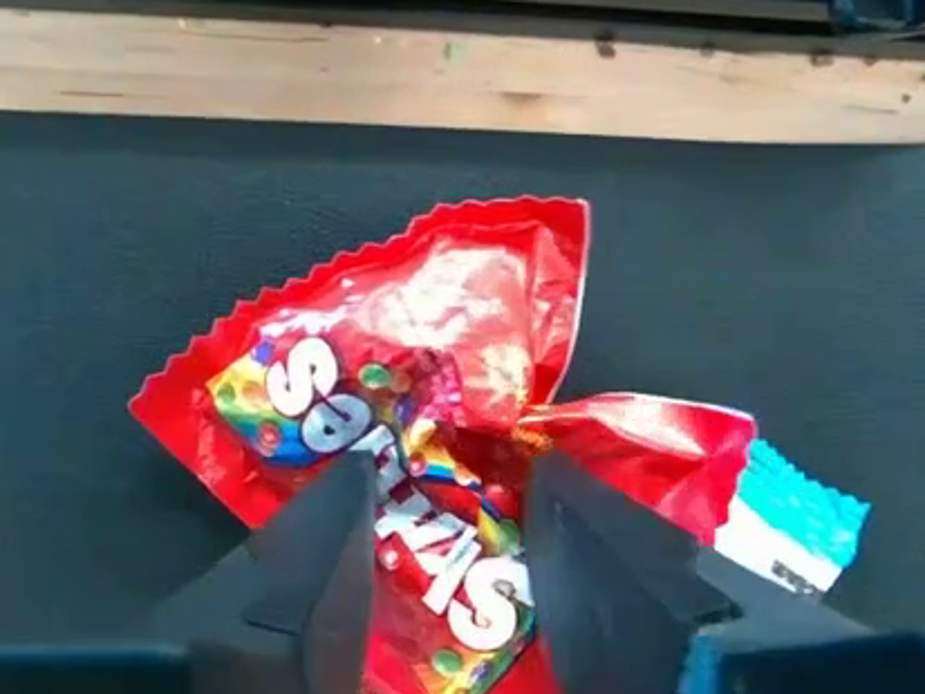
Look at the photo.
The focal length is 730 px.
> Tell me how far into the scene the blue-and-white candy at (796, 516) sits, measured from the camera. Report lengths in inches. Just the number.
4.1
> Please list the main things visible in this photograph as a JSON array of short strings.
["red Skittles packet", "turquoise-and-white wrapper piece", "dark gripper jaws", "wooden strip", "dark surface"]
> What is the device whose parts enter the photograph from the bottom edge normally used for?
It is normally used for grasping and picking up objects.
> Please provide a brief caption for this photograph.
Gripper at a crumpled Skittles packet
